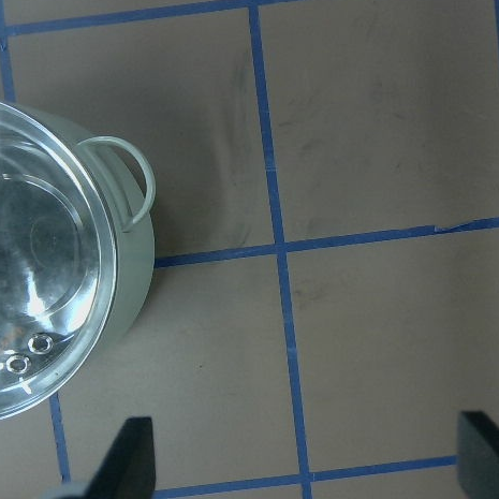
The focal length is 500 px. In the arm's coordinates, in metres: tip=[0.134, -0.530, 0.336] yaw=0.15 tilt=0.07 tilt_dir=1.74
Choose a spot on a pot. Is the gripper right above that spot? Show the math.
Pot: at (37, 238)
Spot straight below the gripper: (278, 293)
Gap right in the picture ~ -0.196 m
Gap up in the picture ~ 0.060 m
Picture right, in the arm's axes = (cos(yaw), sin(yaw)) = (cos(0.15), sin(0.15)) = (0.989, 0.149)
Picture up, in the arm's axes = (-sin(yaw), cos(yaw)) = (-0.149, 0.989)
Move = gap right * picture right + gap up * picture up = -0.196 * (0.989, 0.149) + 0.060 * (-0.149, 0.989) = (-0.203, 0.030) m
New position = tip + move = (0.134, -0.530) + (-0.203, 0.030) = (-0.069, -0.500) m
Distance to move = sqrt((-0.203)**2 + 0.030**2) = 0.205 m
Lined up (within 0.02 m)? 0.205 >= 0.02, so no
